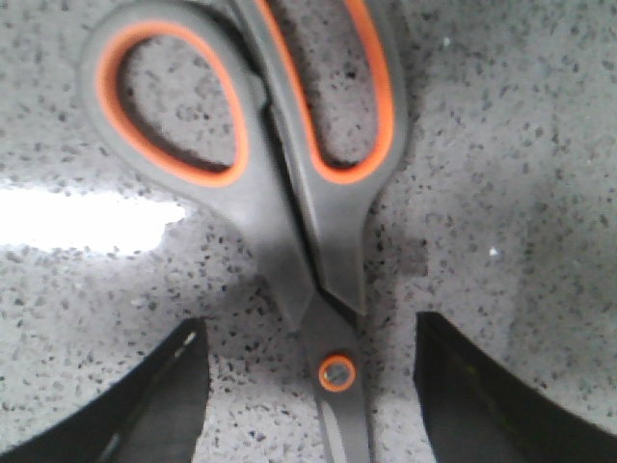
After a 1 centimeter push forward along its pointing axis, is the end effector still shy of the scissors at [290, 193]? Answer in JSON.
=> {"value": true}
